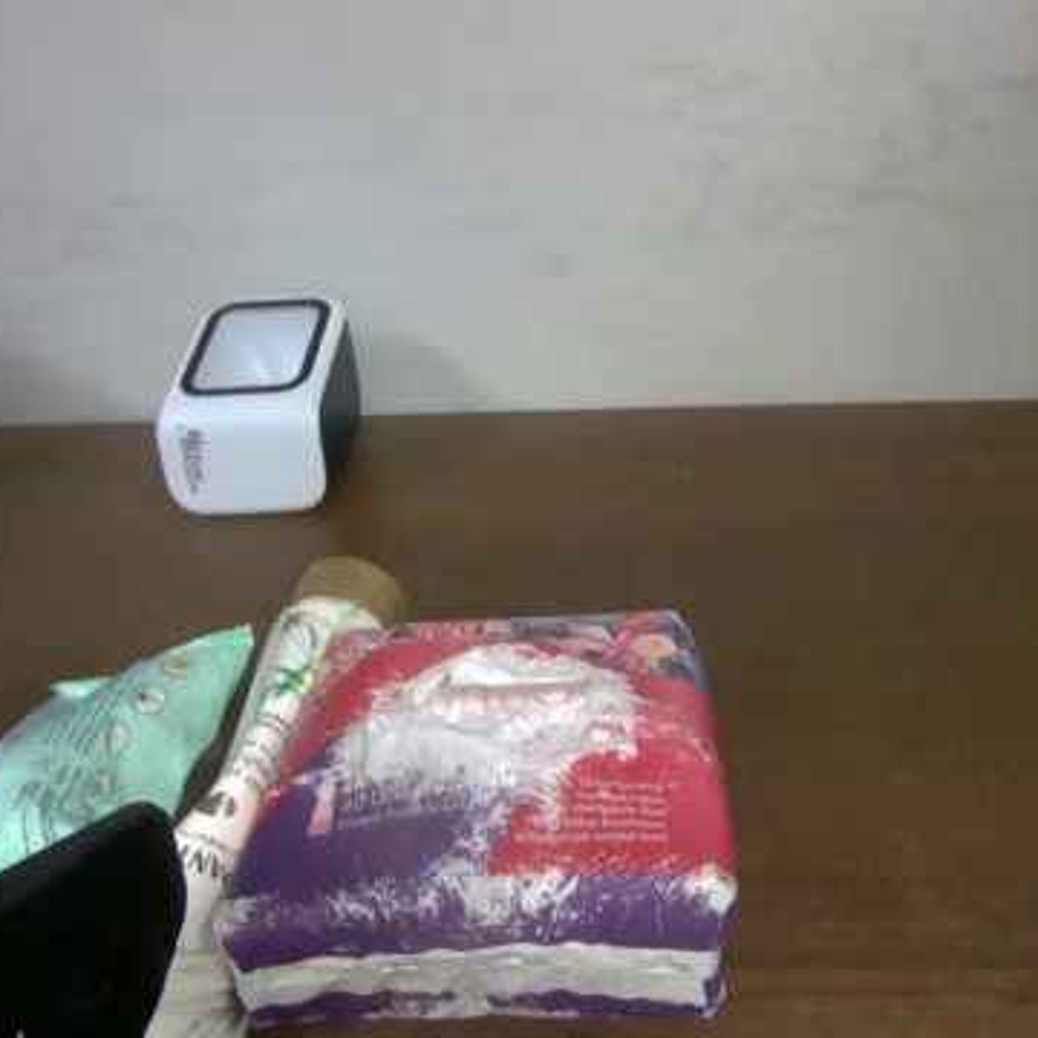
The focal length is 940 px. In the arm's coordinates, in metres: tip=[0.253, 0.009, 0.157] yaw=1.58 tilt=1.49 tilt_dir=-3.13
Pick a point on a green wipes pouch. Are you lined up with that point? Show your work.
Green wipes pouch: pixel (102, 751)
Where the gripper would land if it went straight down: below the image
Gap right in the image ≈ -0.179 m
Gap up in the image ≈ 0.154 m
Image right, in the arm's axes = (cos(yaw), sin(yaw)) = (cos(1.58), sin(1.58)) = (-0.009, 1.000)
Image up, in the arm's axes = (-sin(yaw), cos(yaw)) = (-1.000, -0.009)
Move = gap right * image right + gap up * image up = -0.179 * (-0.009, 1.000) + 0.154 * (-1.000, -0.009) = (-0.152, -0.180) m
Goal = tip + move = (0.253, 0.009) + (-0.152, -0.180) = (0.101, -0.171) m
Distance to move = sqrt((-0.152)^2 + (-0.180)^2) = 0.236 m
Lined up (within 0.02 m)? 0.236 >= 0.02, so no
